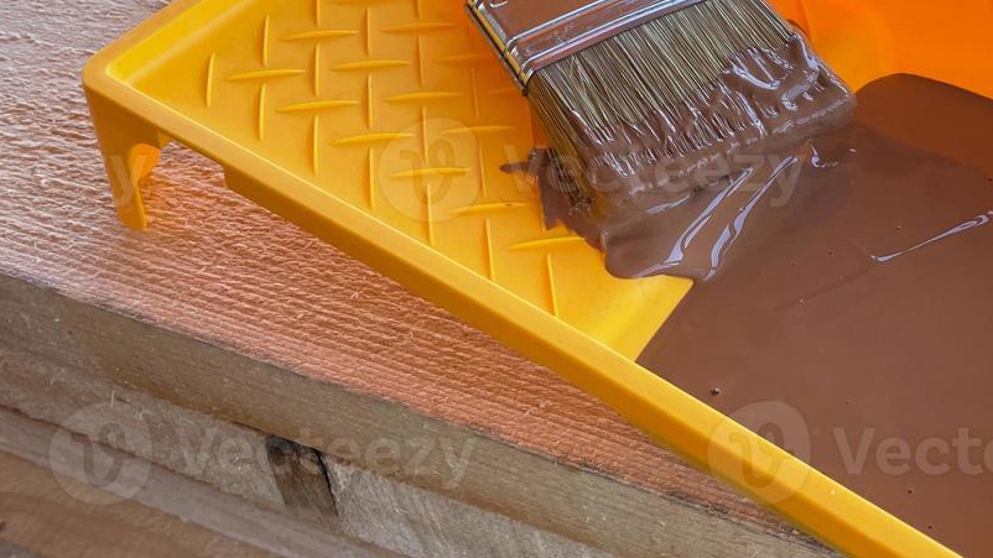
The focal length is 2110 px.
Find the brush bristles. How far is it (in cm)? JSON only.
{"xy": [679, 97], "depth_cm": 55.3}
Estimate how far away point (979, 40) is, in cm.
56.6
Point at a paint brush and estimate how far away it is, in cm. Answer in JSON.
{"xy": [613, 12], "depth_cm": 55.8}
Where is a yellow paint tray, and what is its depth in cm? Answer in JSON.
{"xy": [464, 234], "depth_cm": 53.6}
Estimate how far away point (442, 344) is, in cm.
53.9
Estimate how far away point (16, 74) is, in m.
0.613
